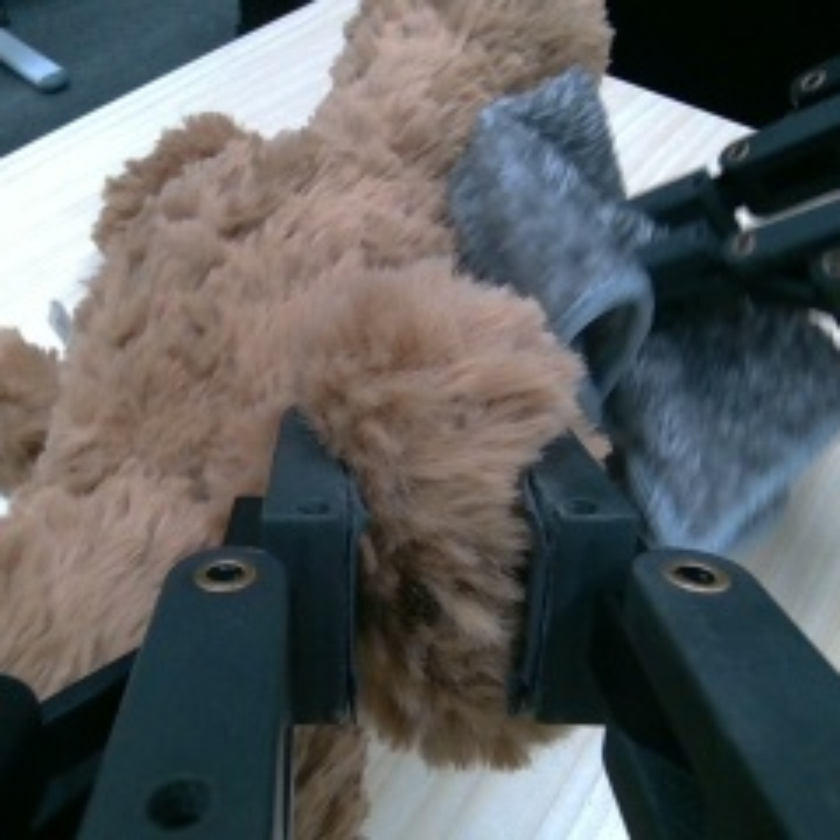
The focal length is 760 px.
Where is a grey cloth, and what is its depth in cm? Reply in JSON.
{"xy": [719, 393], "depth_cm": 19.7}
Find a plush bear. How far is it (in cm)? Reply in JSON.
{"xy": [407, 386], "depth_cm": 9.5}
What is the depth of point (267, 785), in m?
0.051
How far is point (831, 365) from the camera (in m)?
0.198
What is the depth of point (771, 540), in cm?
26.0
